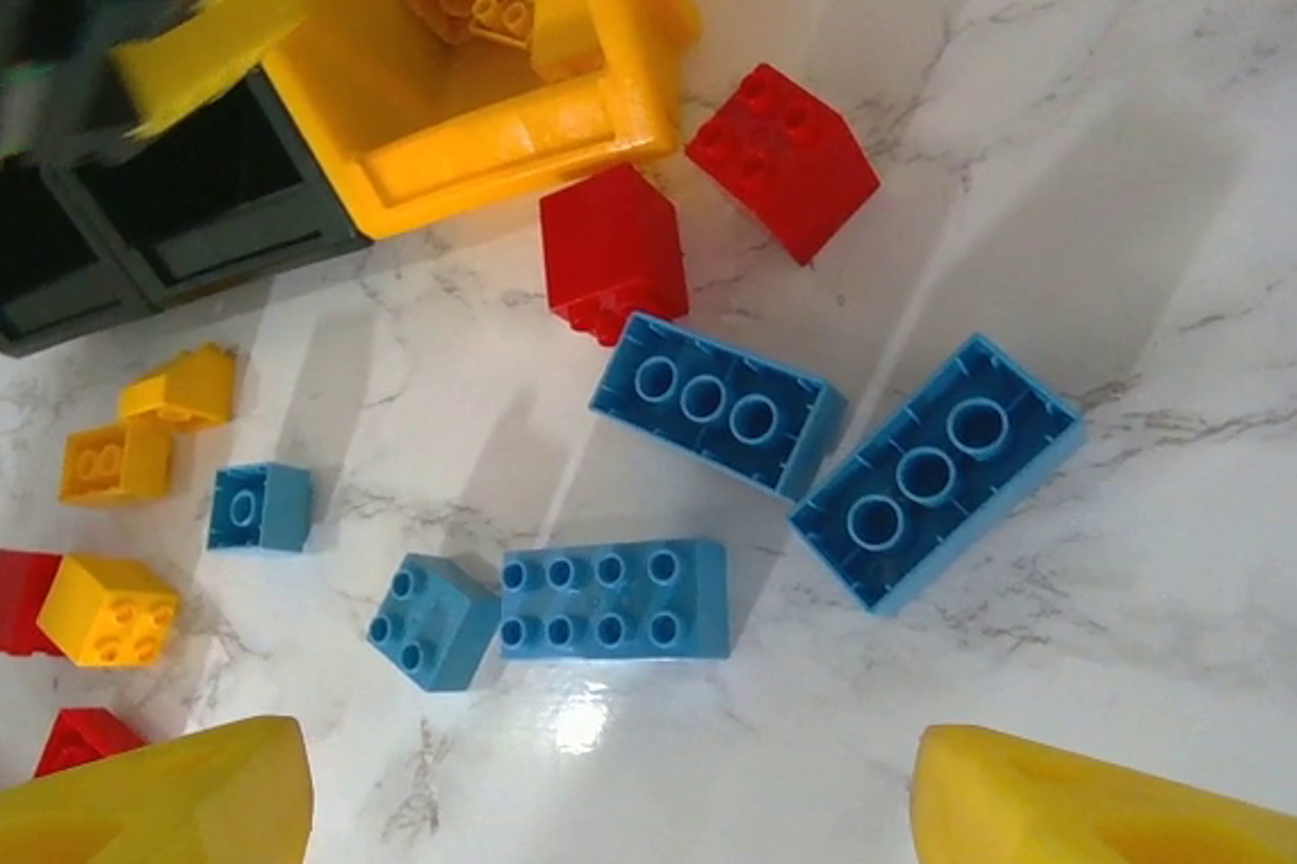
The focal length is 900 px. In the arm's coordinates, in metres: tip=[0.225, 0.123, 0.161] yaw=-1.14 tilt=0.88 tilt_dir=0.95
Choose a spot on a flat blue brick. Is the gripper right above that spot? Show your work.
Flat blue brick: at (618, 600)
Going straight down, the gripper lands at: (931, 733)
Error right in the image: about -0.074 m
Error up in the image: about 0.034 m
Image right, in the arm's axes = (cos(yaw), sin(yaw)) = (cos(-1.14), sin(-1.14)) = (0.418, -0.909)
Image up, in the arm's axes = (-sin(yaw), cos(yaw)) = (0.909, 0.418)
Move = error right * image right + error up * image up = -0.074 * (0.418, -0.909) + 0.034 * (0.909, 0.418) = (0.000, 0.081) m
New position = tip + move = (0.225, 0.123) + (0.000, 0.081) = (0.225, 0.204) m
Length of the move = sqrt(0.000^2 + 0.081^2) = 0.081 m
Lined up (within 0.02 m)? 0.081 >= 0.02, so no
